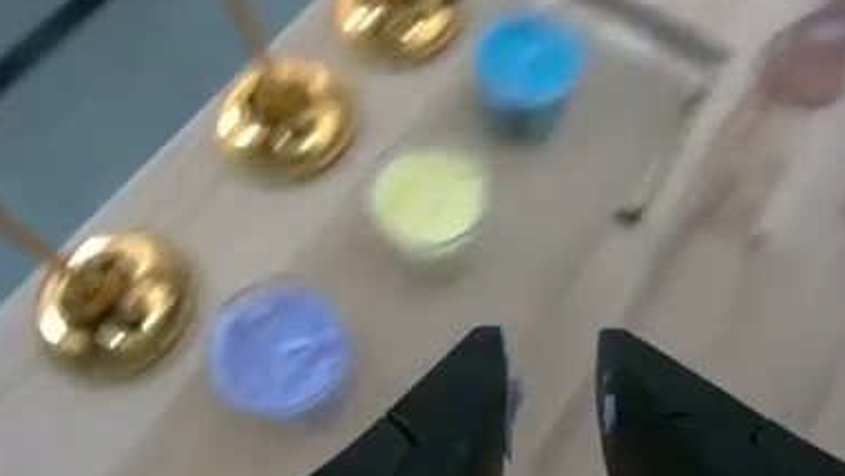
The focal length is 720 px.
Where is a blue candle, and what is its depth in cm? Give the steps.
Pixel: (534, 47)
Edges: (494, 131), (550, 18)
Span in pixels = sqrt((550 - 494)^2 + (131 - 18)^2) = 126 px
Actual span: about 5.9 cm
Distance from the camera = focal length * actual span / span in pixels = 720 * 5.9 / 126 = 33.7 cm
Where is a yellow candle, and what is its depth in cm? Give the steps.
Pixel: (430, 182)
Edges: (370, 204), (485, 204)
Span in pixels = 485 - 370 = 115 px
Actual span: about 4.7 cm
Distance from the camera = focal length * actual span / span in pixels = 720 * 4.7 / 115 = 29.4 cm
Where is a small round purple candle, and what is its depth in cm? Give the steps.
Pixel: (277, 346)
Edges: (211, 352), (350, 352)
Span in pixels = 350 - 211 = 139 px
Actual span: about 5.3 cm
Distance from the camera = focal length * actual span / span in pixels = 720 * 5.3 / 139 = 27.5 cm
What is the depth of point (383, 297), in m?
0.317
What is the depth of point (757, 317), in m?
0.471
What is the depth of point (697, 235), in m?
0.494
